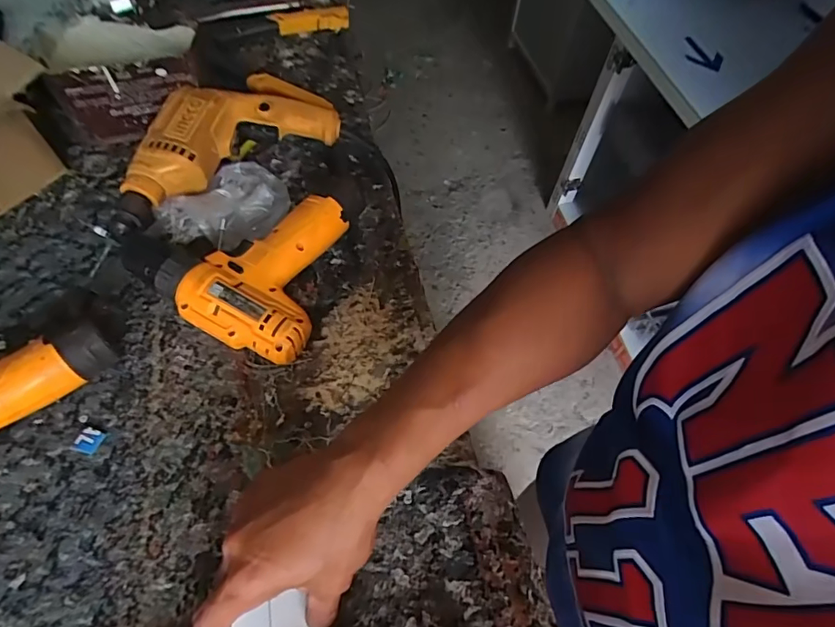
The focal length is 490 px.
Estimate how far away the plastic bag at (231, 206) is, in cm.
50.1
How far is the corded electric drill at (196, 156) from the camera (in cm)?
53.2
